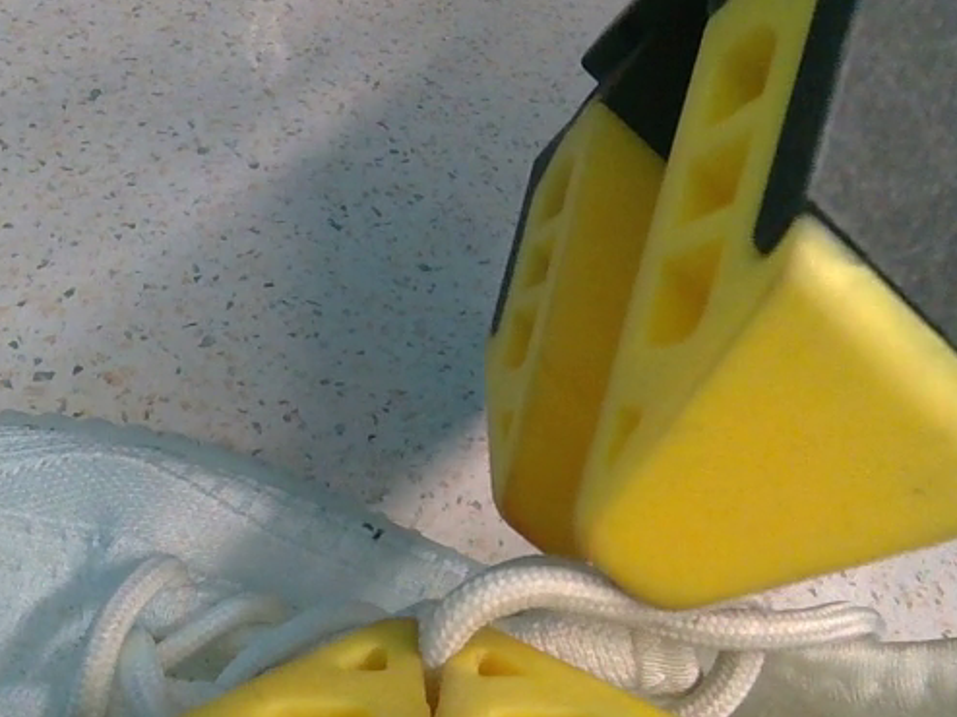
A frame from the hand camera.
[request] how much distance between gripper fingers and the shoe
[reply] 7.5 centimetres.
